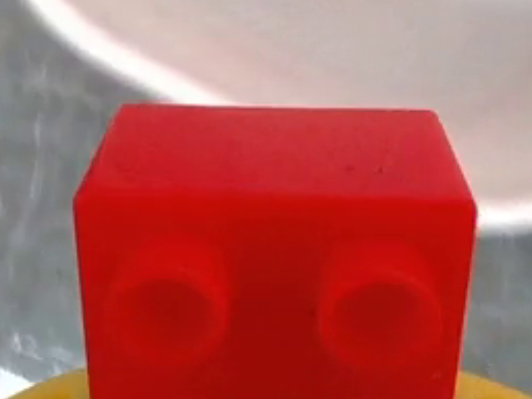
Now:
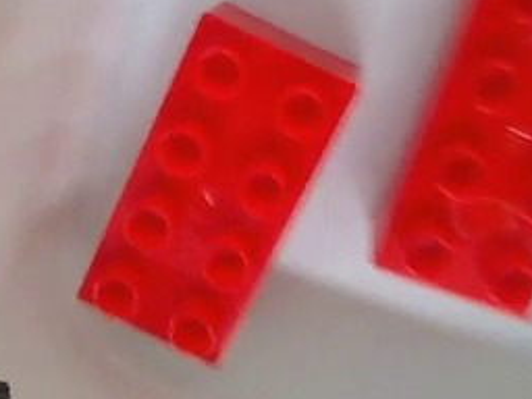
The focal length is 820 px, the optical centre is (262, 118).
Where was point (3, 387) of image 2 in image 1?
on the gripper
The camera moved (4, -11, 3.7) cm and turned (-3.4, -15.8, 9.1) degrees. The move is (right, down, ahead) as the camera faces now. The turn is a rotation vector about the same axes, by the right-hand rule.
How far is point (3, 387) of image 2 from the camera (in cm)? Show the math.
Same point in image 1: it moves with the camera, so can't triangulate
Depth by eye ≈ 9.1 cm
